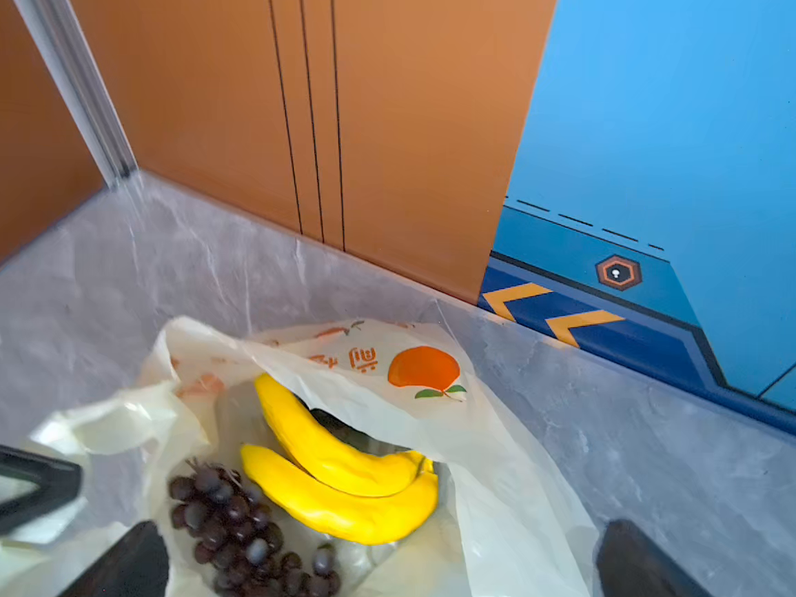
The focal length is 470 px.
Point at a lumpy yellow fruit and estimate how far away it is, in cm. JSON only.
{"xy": [371, 520], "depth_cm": 39.4}
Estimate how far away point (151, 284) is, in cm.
60.3
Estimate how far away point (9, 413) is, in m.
0.49
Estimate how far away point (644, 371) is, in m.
0.57
